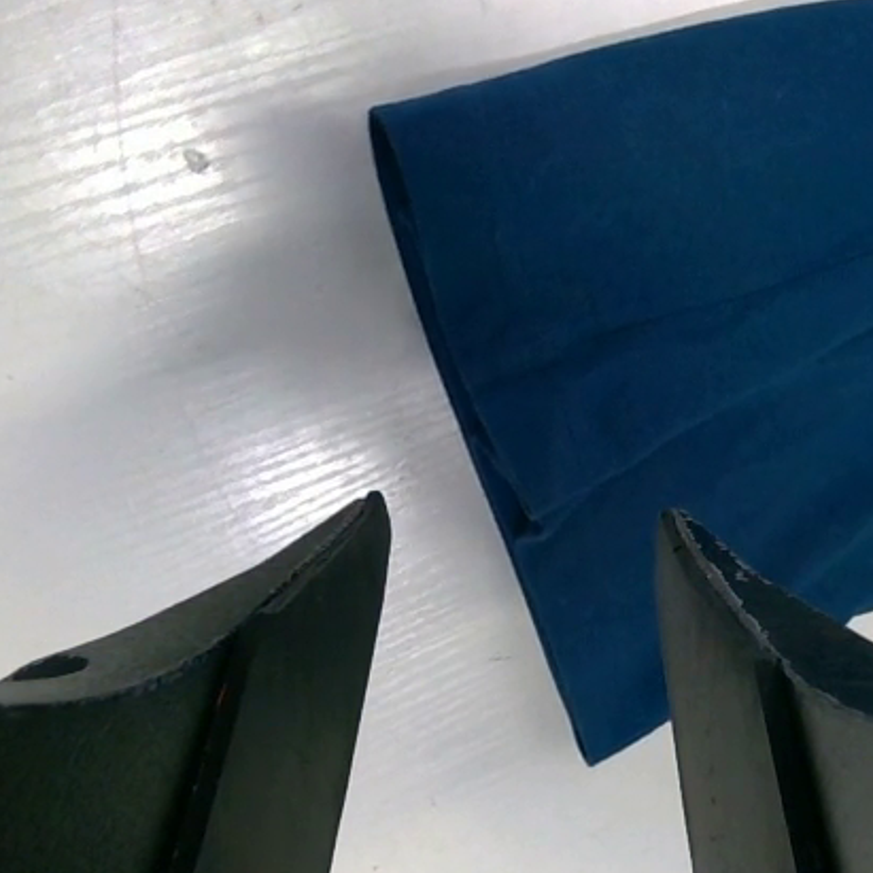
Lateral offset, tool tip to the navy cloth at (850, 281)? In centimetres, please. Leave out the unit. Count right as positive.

9.1

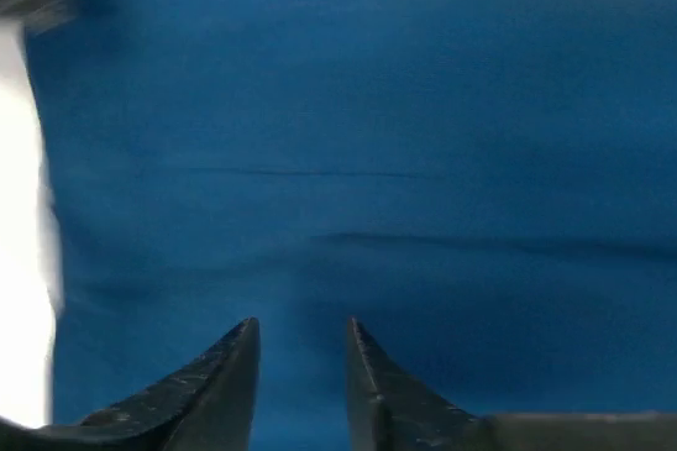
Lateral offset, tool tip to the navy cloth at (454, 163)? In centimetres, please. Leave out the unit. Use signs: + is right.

4.7

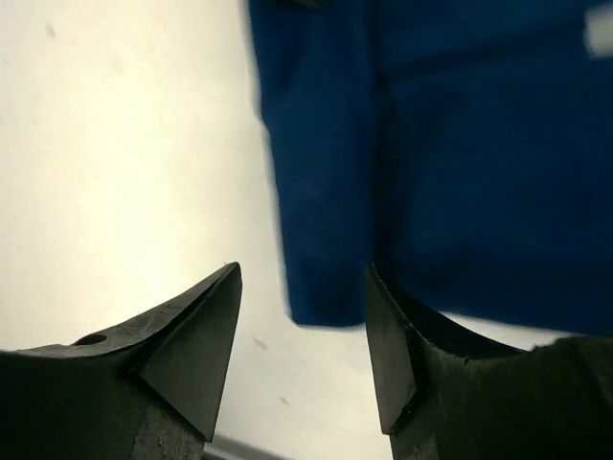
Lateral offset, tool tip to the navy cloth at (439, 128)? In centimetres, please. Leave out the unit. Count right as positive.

6.0

